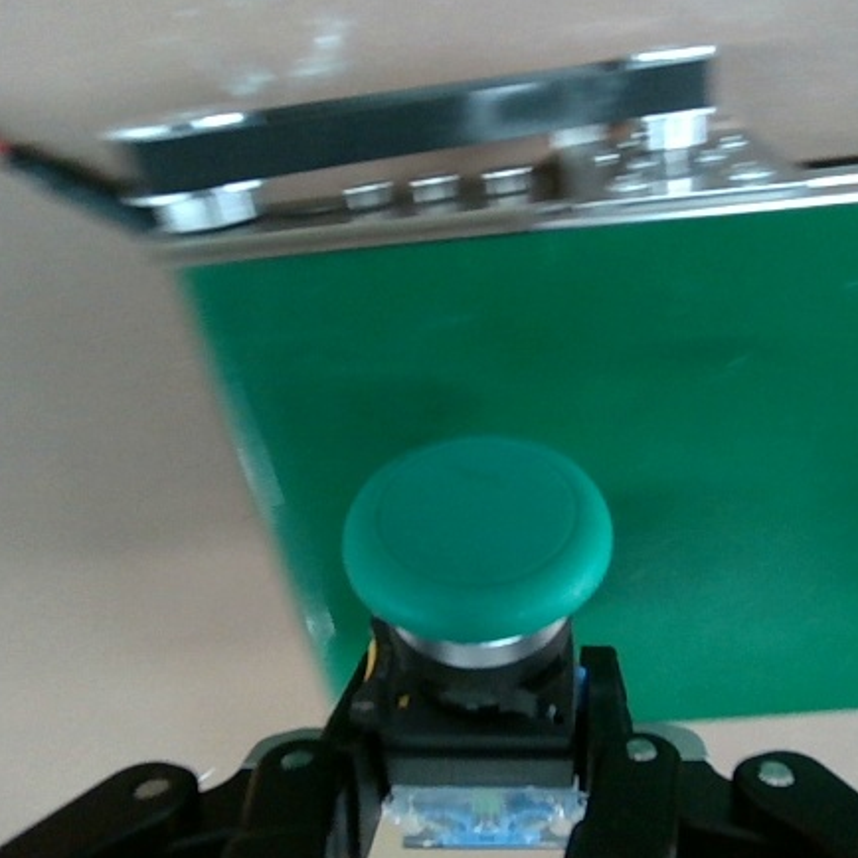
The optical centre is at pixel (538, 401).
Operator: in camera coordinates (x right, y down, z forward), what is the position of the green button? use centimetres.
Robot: (-1.0, 2.3, 12.5)
